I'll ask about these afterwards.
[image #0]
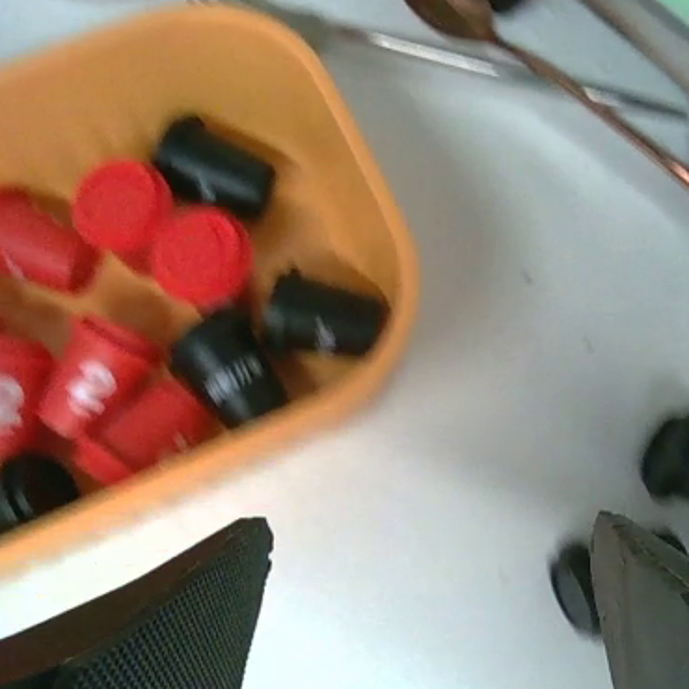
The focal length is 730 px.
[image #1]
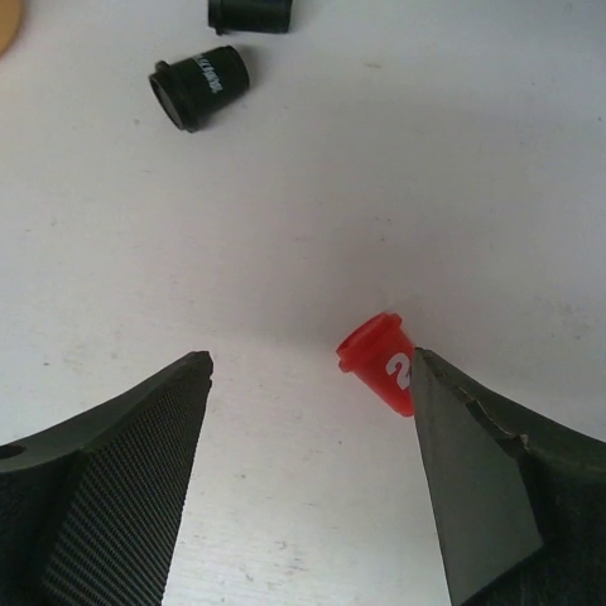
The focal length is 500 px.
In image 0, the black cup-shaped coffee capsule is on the left.
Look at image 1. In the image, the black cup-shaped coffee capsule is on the left.
